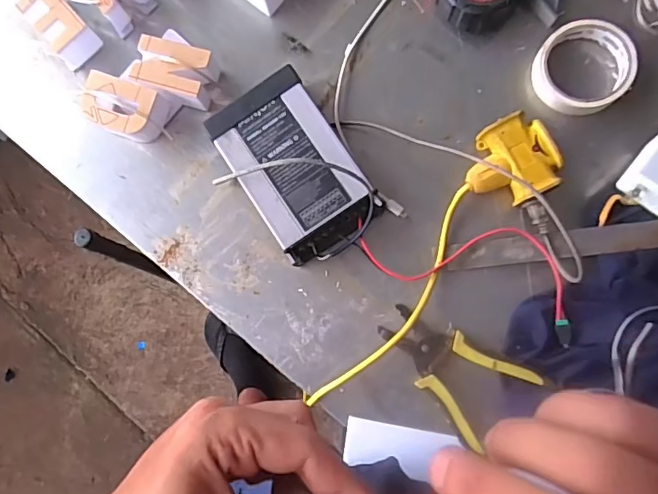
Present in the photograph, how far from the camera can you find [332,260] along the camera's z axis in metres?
0.572

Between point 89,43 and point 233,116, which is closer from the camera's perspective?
point 233,116

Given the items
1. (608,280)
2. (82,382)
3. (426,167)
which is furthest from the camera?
(82,382)

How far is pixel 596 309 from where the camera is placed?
1.700 ft

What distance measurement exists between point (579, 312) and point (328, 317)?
242 mm

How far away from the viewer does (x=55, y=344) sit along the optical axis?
4.507 ft

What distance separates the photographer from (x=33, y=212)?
1.411 meters

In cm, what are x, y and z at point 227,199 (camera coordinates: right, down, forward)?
(-11.2, -5.3, 57.6)

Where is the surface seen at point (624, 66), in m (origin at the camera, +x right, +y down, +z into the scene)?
(0.298, -0.184, 0.564)

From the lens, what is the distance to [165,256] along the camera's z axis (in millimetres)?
583

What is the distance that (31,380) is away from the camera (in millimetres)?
1364

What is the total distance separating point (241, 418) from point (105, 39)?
0.566 m

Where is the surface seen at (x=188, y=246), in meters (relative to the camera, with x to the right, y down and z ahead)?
(-0.157, 0.000, 0.582)

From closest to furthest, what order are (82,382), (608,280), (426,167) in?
(608,280)
(426,167)
(82,382)

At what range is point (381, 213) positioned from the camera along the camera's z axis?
0.572 m

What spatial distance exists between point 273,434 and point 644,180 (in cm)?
45.5

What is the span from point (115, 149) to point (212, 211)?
13.6cm

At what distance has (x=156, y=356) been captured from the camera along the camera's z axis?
135.1 centimetres

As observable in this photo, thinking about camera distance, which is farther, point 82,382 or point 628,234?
point 82,382

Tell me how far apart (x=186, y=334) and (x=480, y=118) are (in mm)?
1001

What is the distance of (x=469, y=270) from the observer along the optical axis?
0.559m

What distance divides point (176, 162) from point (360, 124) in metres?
0.209
